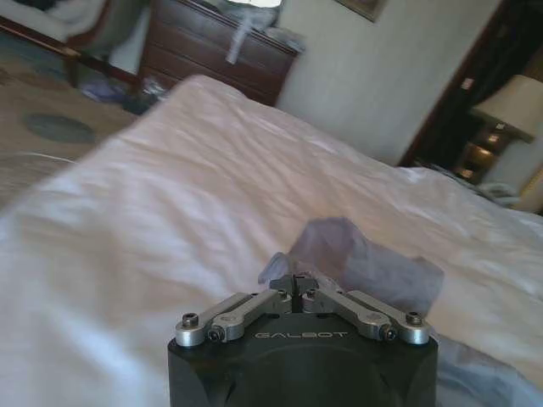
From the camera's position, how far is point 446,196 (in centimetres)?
136.5

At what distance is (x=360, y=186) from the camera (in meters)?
1.006

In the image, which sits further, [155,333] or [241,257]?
[241,257]

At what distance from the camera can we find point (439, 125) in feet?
11.227

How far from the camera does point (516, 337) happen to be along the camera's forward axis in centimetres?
58.8

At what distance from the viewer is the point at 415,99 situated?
3434 millimetres

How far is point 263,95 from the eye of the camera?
9.334 feet

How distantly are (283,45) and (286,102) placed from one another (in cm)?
73.6

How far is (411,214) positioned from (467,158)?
1679 mm

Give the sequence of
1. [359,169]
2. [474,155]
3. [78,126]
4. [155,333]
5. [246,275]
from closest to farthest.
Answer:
[155,333] → [246,275] → [359,169] → [78,126] → [474,155]

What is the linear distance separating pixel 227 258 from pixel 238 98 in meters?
1.065

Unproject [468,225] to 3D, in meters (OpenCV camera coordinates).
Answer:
(0.679, 0.061, 1.156)

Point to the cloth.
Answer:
[365, 263]

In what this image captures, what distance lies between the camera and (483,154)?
2.278 m

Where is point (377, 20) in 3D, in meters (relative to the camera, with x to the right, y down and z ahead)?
(0.961, -1.733, 3.077)

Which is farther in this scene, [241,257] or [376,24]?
[376,24]

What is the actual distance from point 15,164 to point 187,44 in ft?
5.505

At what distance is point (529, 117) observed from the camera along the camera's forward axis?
6.781 feet
